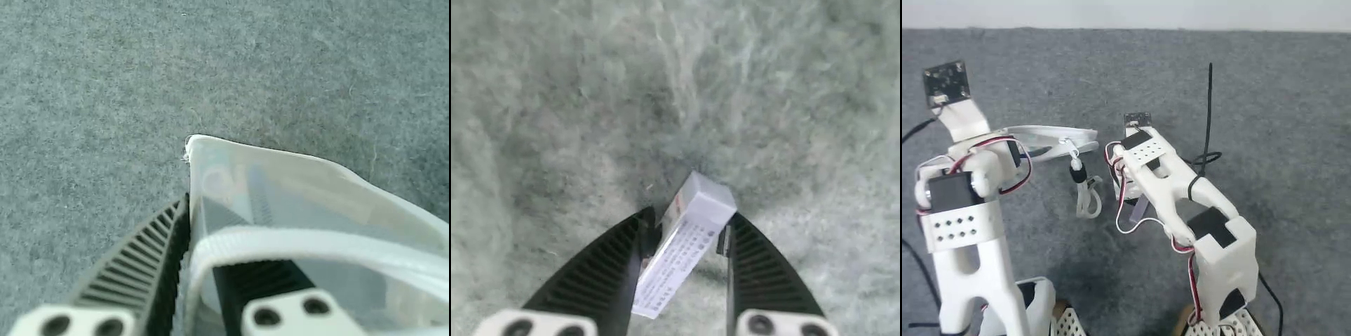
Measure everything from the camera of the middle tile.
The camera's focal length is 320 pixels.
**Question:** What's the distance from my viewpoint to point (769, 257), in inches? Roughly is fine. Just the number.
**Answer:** 4

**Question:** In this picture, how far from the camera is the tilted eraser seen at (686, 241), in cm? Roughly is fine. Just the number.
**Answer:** 11

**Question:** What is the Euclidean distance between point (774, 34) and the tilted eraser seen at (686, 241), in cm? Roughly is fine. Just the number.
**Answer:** 7

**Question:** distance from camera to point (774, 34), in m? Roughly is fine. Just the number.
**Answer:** 0.09

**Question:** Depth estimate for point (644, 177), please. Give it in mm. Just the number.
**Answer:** 112

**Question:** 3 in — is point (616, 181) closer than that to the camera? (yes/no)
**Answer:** no

